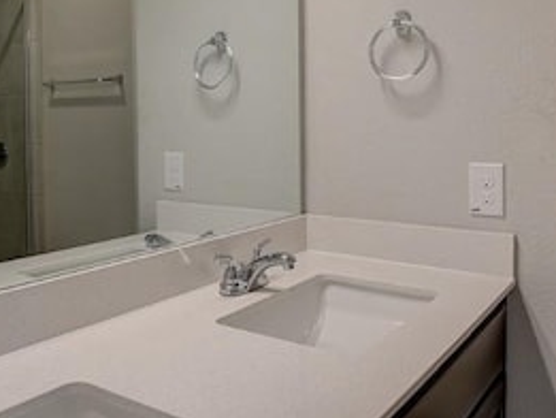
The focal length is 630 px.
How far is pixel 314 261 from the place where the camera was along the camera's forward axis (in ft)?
5.66

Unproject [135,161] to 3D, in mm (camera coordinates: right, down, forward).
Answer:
(-327, -112, 1411)

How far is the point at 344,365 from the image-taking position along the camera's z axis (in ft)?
3.42

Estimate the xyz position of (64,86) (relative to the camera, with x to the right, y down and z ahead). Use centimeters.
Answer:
(-44, -25, 124)

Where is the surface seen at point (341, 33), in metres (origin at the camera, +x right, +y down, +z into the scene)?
(0.17, -0.48, 1.69)

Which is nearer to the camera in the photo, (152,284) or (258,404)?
(258,404)

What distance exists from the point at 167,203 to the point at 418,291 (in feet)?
1.99

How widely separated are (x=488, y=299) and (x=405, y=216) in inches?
12.8

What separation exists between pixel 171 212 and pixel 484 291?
720mm

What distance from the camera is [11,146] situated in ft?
3.81

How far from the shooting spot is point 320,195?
1798 mm

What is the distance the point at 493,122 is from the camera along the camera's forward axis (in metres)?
1.52

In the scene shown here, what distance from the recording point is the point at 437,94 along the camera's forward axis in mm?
1574

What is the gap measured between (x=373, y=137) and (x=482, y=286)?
0.45 m

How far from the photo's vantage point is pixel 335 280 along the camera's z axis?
1.61 m

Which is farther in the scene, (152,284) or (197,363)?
(152,284)

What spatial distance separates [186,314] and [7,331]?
1.19 feet

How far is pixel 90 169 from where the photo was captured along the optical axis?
4.31 feet

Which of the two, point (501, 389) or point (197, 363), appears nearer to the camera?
point (197, 363)

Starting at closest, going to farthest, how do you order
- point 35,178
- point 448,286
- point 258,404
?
point 258,404, point 35,178, point 448,286

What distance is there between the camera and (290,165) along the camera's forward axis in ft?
5.90

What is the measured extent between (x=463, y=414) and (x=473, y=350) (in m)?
0.12

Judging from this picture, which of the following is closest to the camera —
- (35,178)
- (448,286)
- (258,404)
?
(258,404)
